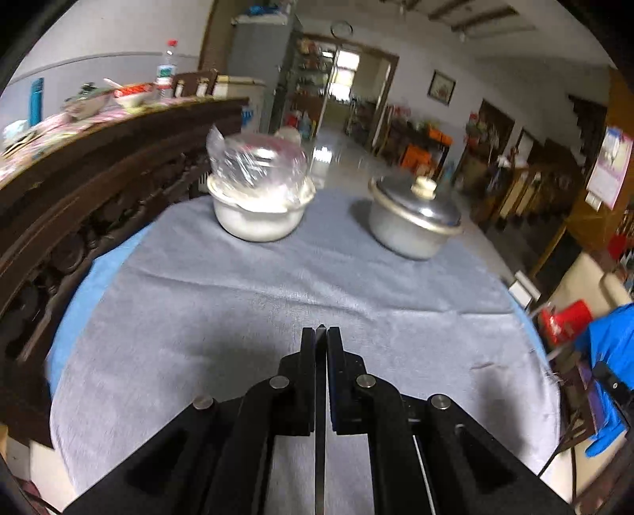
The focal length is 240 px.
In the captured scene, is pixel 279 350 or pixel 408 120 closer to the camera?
pixel 279 350

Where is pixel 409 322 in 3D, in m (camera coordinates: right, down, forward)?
(0.137, 0.074, 0.335)

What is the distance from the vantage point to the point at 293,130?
2.198 m

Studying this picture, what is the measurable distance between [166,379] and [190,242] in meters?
0.226

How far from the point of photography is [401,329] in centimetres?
32.1

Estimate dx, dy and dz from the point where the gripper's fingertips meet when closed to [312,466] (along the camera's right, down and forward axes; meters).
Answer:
(-0.003, 0.145, 0.042)

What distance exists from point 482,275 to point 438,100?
14.990 ft

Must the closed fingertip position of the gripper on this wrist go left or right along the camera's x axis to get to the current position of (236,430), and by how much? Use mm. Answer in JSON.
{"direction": "left", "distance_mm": 22}

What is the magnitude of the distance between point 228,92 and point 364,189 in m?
1.673

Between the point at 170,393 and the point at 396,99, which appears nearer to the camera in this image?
the point at 170,393

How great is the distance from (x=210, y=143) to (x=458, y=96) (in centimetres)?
501.4

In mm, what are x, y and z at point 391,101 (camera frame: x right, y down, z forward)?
(1345, -3052, 3424)

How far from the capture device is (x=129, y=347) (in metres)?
0.204

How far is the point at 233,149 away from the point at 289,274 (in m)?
0.201

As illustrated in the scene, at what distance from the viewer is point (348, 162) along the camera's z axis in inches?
121.53

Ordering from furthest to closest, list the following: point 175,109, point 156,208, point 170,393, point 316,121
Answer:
point 316,121 → point 156,208 → point 175,109 → point 170,393

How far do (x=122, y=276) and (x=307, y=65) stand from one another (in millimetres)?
4653

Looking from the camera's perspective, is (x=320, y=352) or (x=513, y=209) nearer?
(x=320, y=352)

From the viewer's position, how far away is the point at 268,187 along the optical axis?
0.321 meters

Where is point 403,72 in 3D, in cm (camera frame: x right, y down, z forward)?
(153.6, -352.0, 300.7)

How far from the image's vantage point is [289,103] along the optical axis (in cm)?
323.5

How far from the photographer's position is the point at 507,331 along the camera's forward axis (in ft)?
1.202

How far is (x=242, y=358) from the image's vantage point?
24.2cm

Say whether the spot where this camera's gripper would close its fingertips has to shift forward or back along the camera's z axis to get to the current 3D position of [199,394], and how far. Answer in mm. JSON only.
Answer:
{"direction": "forward", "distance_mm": 68}

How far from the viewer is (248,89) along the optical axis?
4.730ft

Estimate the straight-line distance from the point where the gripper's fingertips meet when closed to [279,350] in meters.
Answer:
0.146

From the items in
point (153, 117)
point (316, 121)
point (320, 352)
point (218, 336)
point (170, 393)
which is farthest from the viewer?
point (316, 121)
